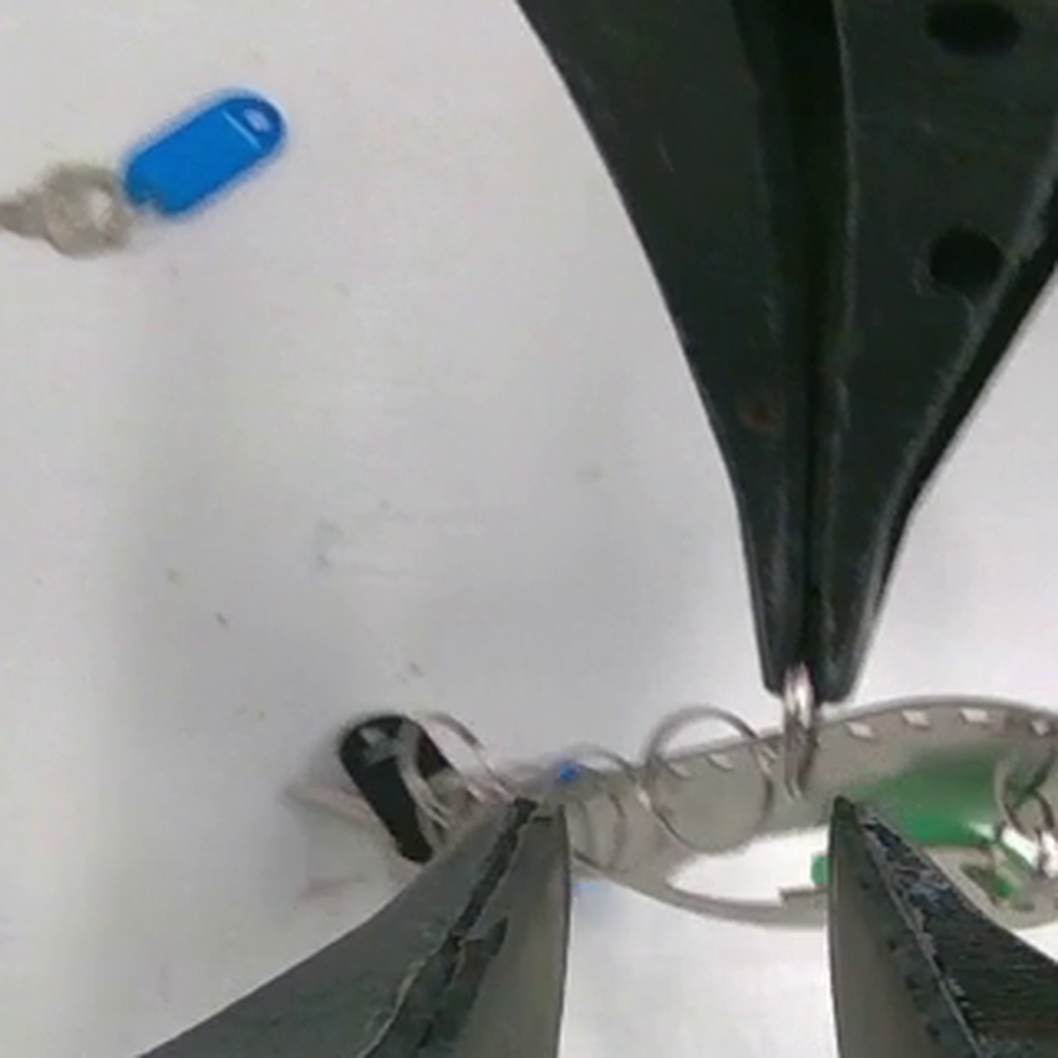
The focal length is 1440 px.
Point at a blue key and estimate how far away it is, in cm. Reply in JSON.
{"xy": [212, 149], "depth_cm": 38.3}
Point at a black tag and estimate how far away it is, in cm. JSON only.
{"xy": [377, 736], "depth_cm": 34.8}
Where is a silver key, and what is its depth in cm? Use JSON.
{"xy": [77, 215], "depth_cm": 37.2}
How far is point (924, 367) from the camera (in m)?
0.15
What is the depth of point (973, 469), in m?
0.42
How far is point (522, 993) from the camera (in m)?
0.11
